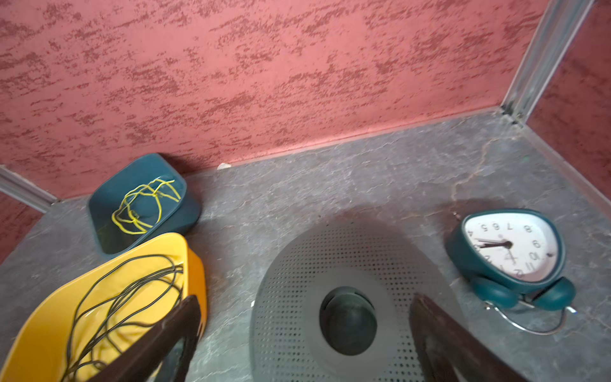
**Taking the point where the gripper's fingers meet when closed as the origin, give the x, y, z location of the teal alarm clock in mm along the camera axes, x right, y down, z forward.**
(209, 11, 124)

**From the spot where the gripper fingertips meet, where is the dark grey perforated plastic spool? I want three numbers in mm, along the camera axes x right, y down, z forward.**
(59, 22, 148)

